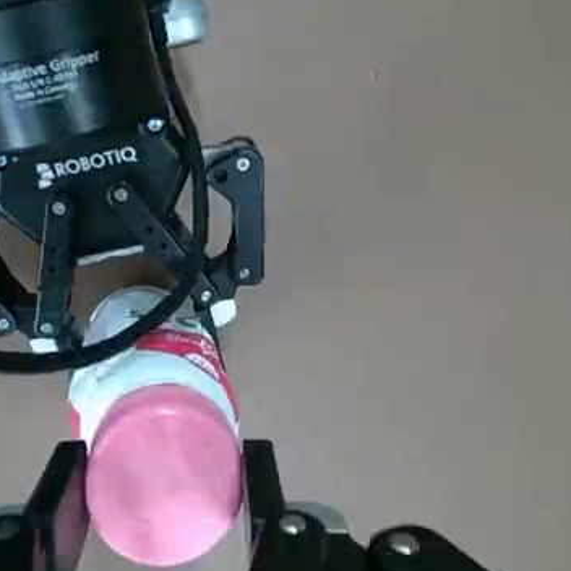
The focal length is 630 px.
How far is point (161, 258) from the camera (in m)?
0.229
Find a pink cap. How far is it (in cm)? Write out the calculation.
Location: (163, 476)
Edges: (157, 387), (170, 565)
Size in pixels = √((170 − 157)² + (565 − 387)²) = 178 px
Actual size ≈ 4.4 cm
Depth = focal length × actual size ÷ size in pixels = 630 × 4.4 ÷ 178 = 15.6 cm
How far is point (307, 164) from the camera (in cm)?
37.2
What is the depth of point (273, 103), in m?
0.368
